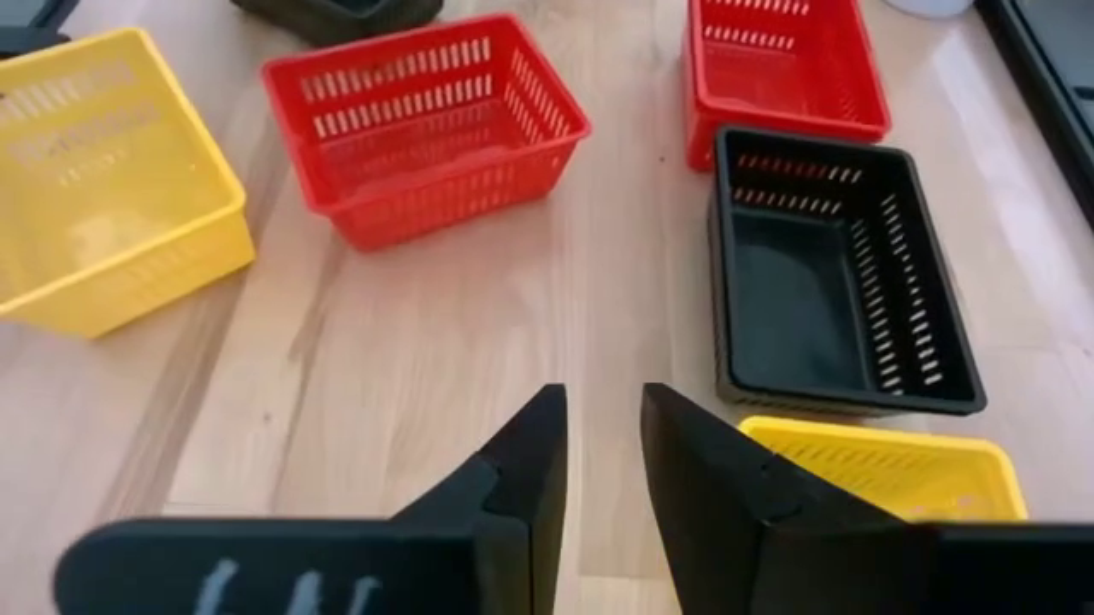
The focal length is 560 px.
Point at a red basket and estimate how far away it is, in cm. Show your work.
Position in the image: (431, 118)
Edge pixels: (404, 32), (463, 219)
Apparent size = sqrt((463 - 404)^2 + (219 - 32)^2) = 196 px
Actual size ≈ 11.6 cm
Distance = focal length * actual size / apparent size = 560 * 11.6 / 196 = 33.1 cm
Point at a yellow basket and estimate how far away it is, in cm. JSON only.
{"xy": [123, 224], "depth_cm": 30.3}
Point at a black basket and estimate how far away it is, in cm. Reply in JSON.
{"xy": [838, 316], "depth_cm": 31.5}
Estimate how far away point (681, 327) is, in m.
0.30
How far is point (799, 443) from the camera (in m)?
0.22
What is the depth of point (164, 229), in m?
0.30
